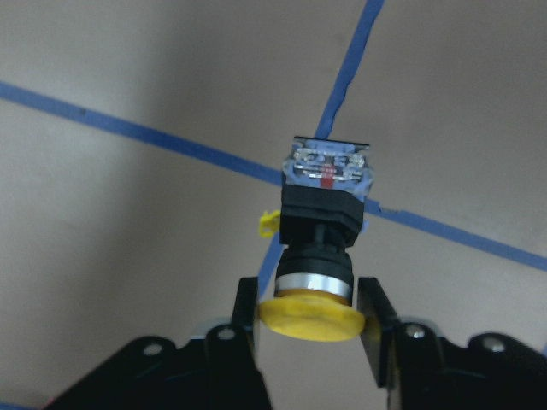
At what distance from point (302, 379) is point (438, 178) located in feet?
0.573

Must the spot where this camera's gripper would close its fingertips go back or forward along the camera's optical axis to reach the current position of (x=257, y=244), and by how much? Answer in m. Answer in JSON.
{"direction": "forward", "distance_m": 0.100}

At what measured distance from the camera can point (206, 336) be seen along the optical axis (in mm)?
110

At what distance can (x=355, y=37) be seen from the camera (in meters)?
0.235

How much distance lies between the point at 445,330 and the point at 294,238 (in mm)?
198

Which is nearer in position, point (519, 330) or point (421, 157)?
point (421, 157)

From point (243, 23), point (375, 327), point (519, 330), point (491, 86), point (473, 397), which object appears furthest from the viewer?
point (519, 330)

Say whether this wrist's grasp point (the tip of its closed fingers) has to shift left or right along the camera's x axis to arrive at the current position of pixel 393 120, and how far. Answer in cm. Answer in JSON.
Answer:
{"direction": "right", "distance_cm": 5.9}

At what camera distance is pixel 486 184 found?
0.266 metres

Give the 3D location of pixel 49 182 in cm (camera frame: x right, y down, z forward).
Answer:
(-14.2, -1.3, 24.5)

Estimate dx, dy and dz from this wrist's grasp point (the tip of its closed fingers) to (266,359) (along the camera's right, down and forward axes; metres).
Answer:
(-0.022, 0.074, 0.131)

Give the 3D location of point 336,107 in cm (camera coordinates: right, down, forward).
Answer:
(3.4, -5.9, 24.5)

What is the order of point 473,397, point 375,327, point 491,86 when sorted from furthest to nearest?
1. point 491,86
2. point 375,327
3. point 473,397

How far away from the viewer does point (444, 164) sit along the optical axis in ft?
0.852

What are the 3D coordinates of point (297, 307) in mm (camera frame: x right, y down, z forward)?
(6, 34, 131)

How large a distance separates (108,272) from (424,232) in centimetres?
20.9

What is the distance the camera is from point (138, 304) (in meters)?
0.262

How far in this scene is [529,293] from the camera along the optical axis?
0.958 feet

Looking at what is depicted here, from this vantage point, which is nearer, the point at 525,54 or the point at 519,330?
the point at 525,54

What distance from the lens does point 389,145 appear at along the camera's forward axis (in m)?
0.253

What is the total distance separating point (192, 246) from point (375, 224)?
0.121 meters

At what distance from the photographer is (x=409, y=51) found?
239 millimetres

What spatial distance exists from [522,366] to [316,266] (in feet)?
0.219

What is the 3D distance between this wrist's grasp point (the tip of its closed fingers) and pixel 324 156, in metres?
0.060

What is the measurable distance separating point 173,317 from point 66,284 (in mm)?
70

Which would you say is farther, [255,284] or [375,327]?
[255,284]

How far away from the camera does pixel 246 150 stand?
0.813 ft
